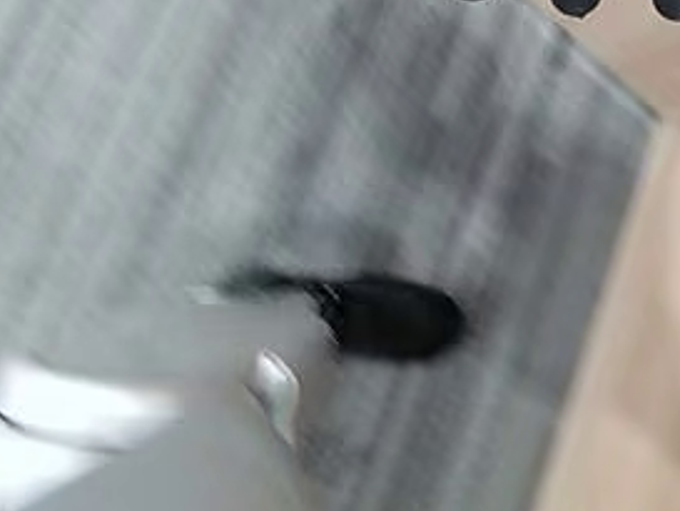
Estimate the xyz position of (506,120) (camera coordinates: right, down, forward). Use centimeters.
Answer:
(13.8, -11.3, 63.6)

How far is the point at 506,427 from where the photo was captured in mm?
654

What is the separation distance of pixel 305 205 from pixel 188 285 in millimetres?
101

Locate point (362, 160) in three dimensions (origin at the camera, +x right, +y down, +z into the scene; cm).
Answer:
(1.8, -7.6, 62.5)

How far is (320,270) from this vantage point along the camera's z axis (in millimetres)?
627

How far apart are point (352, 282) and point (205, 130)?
157 mm

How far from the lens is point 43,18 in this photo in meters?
0.60

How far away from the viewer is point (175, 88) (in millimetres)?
607

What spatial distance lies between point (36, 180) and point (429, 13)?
1.017ft

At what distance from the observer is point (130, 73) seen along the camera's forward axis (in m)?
0.60

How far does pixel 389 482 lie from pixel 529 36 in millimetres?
383

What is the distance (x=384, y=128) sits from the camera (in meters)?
0.62

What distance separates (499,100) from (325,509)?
352 mm

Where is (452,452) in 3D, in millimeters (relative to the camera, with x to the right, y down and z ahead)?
(92, 160, 649)

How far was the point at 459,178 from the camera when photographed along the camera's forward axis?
635 millimetres

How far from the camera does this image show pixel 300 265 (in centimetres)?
62.5

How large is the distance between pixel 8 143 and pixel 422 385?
0.34 metres

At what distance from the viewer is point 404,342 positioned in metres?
0.62
